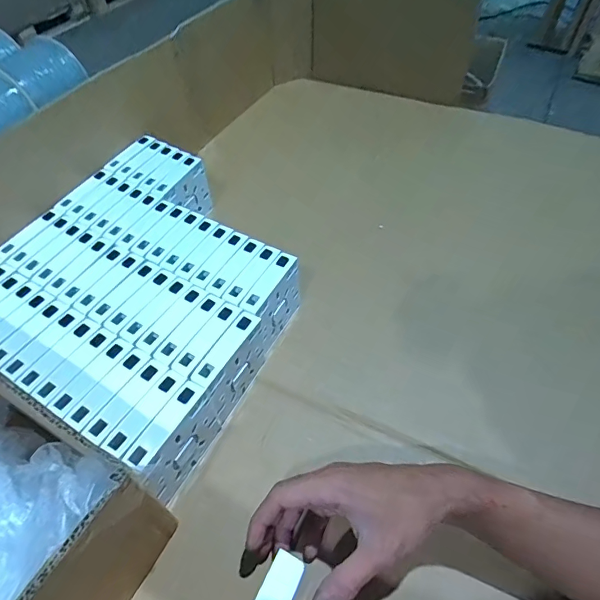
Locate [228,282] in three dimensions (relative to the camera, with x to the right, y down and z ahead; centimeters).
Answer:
(-7.4, -1.8, 45.3)

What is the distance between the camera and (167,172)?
0.561 meters

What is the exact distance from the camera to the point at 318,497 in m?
0.325

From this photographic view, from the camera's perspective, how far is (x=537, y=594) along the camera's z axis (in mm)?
341

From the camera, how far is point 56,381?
0.380 metres

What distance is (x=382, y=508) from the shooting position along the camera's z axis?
31.2cm

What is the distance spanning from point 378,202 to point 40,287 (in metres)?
0.568

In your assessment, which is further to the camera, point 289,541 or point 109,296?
point 109,296

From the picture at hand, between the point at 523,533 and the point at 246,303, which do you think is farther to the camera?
the point at 246,303

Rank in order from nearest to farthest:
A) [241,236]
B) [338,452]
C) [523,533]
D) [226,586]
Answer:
[523,533] < [226,586] < [338,452] < [241,236]

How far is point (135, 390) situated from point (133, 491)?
4.17 inches

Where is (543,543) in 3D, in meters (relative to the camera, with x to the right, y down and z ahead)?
(0.175, 0.175, 0.316)

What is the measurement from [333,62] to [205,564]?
0.903 metres

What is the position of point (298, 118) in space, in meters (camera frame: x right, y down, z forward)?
(-0.005, -0.416, 1.008)

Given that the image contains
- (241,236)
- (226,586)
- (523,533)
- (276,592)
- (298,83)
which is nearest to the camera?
(276,592)

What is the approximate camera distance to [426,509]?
1.020 ft

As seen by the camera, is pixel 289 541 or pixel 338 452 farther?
pixel 338 452

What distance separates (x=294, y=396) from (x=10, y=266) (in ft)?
1.083

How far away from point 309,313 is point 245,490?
0.695ft

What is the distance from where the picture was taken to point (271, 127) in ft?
3.401

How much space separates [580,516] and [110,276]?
460 mm

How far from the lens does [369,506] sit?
313mm

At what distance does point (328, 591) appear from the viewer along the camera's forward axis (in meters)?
0.295
